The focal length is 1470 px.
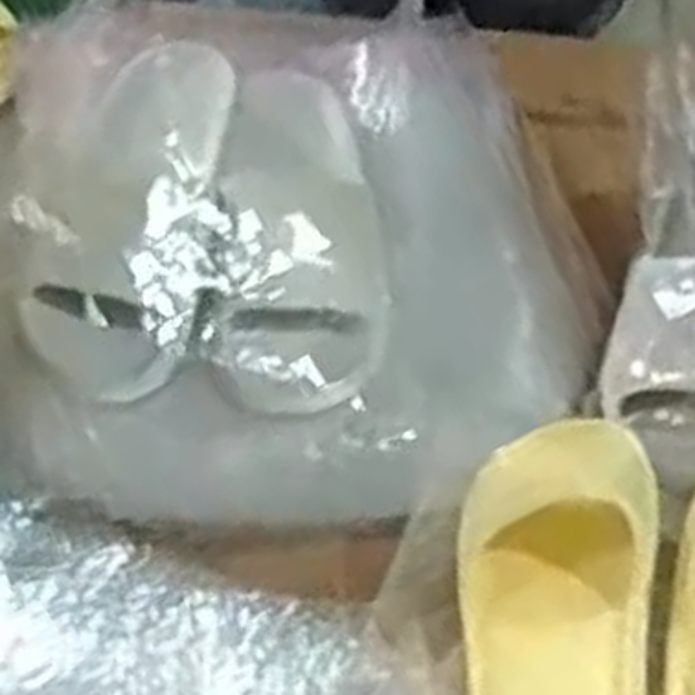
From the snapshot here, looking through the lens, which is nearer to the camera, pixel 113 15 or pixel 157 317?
pixel 157 317

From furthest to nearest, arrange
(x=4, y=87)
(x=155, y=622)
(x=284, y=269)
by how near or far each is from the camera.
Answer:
(x=4, y=87) > (x=284, y=269) > (x=155, y=622)

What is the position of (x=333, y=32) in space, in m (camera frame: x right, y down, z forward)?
(-0.011, -0.223, 1.067)

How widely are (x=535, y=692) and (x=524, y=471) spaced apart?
0.12m

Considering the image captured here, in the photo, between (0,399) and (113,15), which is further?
(113,15)

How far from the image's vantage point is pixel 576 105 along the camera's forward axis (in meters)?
1.07

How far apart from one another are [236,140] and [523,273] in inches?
7.91

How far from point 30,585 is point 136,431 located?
10.7 cm

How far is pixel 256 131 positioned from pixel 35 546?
0.30 m

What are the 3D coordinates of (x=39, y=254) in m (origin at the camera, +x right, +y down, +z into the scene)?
(-0.179, -0.054, 0.849)

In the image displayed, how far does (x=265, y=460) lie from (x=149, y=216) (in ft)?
0.51

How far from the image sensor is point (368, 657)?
770mm

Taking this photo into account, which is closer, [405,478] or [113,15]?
[405,478]

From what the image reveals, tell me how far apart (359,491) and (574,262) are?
243 mm

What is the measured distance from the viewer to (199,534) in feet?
2.65

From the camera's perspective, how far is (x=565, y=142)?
1050 millimetres

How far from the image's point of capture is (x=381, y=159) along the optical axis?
968 mm

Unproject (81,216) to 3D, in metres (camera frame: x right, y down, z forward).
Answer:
(-0.154, -0.076, 0.849)

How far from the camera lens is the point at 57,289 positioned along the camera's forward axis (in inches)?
33.36

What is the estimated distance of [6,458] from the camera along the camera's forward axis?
80.8 centimetres

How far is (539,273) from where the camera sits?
0.95 metres

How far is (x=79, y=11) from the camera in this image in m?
0.99

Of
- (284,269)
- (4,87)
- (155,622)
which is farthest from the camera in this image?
(4,87)
